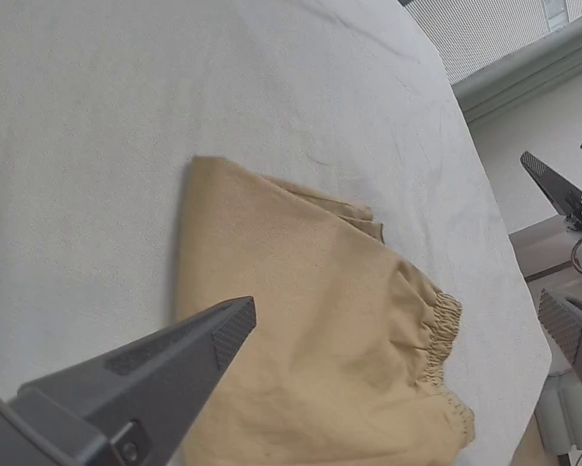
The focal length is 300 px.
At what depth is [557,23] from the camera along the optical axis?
910 millimetres

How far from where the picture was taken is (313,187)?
0.952 feet

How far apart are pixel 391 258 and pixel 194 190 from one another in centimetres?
17.4

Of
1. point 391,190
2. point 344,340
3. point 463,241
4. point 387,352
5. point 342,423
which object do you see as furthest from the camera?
point 463,241

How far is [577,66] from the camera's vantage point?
1.025 metres

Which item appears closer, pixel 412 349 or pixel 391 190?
pixel 412 349

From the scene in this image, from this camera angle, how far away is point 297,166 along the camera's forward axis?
28.3cm

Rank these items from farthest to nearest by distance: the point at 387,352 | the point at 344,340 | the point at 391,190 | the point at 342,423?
1. the point at 391,190
2. the point at 387,352
3. the point at 344,340
4. the point at 342,423

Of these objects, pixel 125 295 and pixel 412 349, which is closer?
pixel 125 295

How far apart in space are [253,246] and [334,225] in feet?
0.247

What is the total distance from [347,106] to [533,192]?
1653 millimetres

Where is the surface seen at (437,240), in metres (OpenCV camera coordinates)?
(0.217, 0.020, 0.430)

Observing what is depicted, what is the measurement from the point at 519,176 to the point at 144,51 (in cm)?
190.6

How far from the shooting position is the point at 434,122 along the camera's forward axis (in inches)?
25.19

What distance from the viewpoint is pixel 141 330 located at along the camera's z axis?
0.170 m

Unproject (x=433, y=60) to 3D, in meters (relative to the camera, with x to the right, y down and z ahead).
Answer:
(0.525, -0.651, 0.946)

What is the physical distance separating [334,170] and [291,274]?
15.4cm

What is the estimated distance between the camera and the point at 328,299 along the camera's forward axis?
21.1 cm

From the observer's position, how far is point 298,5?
0.358 meters

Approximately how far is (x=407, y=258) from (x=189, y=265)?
0.261 meters

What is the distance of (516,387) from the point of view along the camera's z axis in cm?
47.1

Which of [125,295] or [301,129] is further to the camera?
[301,129]

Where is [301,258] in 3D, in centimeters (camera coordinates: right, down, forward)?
(0.7, 1.7, 21.3)
